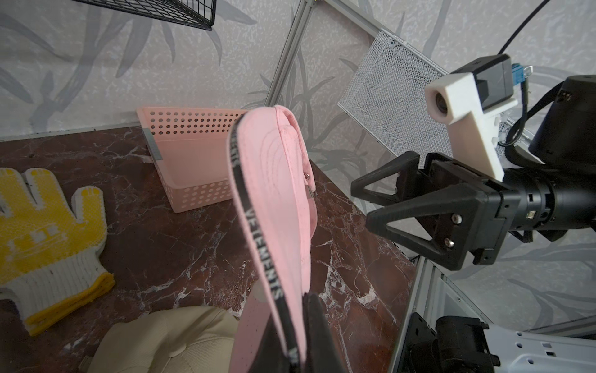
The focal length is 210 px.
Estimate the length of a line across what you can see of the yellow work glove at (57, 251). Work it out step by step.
Physical span ≈ 20.2 cm
Endpoints: (57, 181), (57, 320)
Span in the image = 320 - 181 = 139 px
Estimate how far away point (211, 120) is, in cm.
53.1
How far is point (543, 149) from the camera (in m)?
0.181
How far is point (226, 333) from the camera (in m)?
0.250
